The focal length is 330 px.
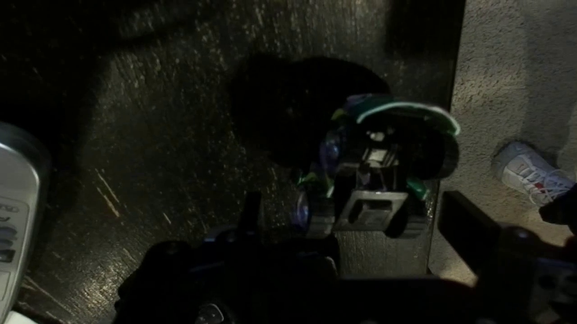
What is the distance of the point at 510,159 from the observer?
0.784m

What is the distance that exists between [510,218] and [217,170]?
3.478 feet

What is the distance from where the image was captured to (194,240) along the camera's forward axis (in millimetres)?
207

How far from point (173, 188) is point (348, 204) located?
0.313 feet

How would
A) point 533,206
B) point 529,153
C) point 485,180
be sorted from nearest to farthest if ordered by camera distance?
point 529,153 < point 485,180 < point 533,206

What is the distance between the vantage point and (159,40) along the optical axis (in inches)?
5.36

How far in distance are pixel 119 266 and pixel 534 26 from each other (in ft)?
2.558

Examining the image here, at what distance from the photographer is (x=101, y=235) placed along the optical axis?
7.48 inches

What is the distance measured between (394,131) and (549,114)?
835mm

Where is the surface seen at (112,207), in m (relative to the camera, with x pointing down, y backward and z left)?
(0.024, -0.180, 0.097)

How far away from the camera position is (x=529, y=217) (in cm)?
98.8

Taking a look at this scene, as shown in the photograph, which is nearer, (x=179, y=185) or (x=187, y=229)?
(x=179, y=185)

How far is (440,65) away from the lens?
173mm

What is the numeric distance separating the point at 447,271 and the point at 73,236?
44.58 inches

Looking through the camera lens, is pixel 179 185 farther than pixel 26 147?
Yes

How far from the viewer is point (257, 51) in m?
0.147

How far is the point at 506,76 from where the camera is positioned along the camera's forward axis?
678 mm

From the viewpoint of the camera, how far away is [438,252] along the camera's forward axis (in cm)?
100.2

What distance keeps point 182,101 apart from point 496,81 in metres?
0.720

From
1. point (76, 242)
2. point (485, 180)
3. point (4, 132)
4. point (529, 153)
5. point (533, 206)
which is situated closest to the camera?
point (4, 132)

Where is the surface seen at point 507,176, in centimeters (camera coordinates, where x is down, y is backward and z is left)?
(3.1, -80.5, -52.7)

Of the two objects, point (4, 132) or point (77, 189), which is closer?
point (4, 132)

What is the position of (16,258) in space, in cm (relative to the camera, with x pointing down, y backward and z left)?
(4.5, -15.6, 12.9)
